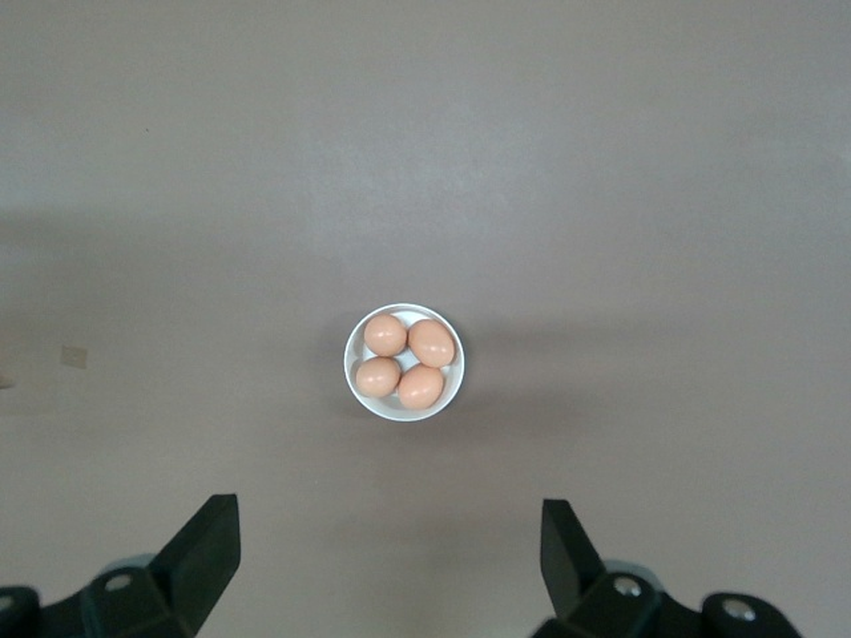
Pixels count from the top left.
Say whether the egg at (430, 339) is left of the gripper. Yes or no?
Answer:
No
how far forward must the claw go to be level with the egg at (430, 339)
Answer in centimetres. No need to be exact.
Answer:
Approximately 35 cm
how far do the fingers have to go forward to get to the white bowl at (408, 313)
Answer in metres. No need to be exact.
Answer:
Approximately 0.38 m
